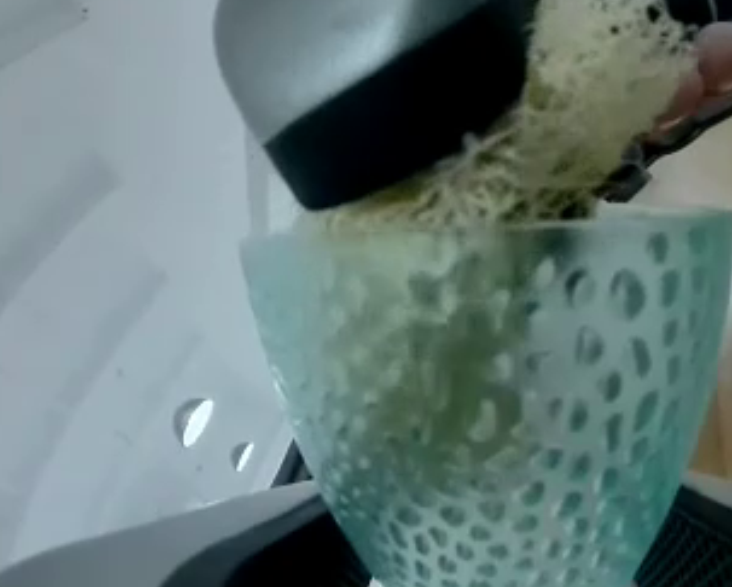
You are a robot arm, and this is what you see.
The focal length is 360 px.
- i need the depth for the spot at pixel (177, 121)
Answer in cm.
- about 222.1 centimetres
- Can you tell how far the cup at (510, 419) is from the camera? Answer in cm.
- about 3.8 centimetres
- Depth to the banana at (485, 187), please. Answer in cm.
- not in the image
